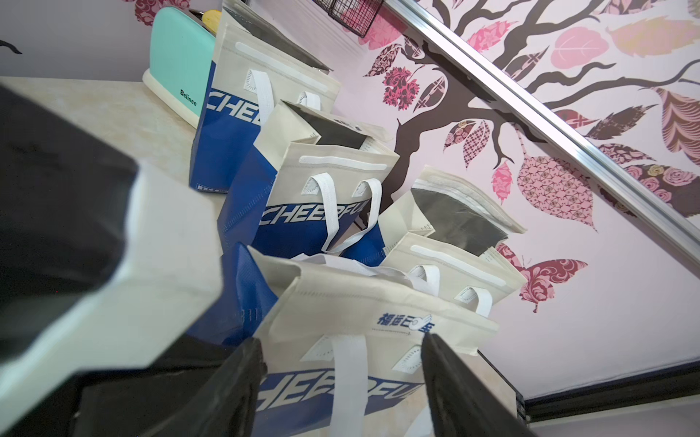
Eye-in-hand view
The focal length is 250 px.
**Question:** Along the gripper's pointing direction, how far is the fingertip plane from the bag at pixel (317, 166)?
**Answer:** 231 mm.

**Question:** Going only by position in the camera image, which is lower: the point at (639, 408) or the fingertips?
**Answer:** The point at (639, 408).

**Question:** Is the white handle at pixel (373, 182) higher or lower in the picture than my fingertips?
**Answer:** Higher.

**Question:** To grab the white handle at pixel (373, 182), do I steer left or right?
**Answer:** Right.

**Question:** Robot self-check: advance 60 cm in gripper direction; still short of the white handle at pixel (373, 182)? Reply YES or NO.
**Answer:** NO.

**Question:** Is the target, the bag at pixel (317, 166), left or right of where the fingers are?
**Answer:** Left.

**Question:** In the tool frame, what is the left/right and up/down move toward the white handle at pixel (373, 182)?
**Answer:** Right by 42 mm, down by 37 mm.

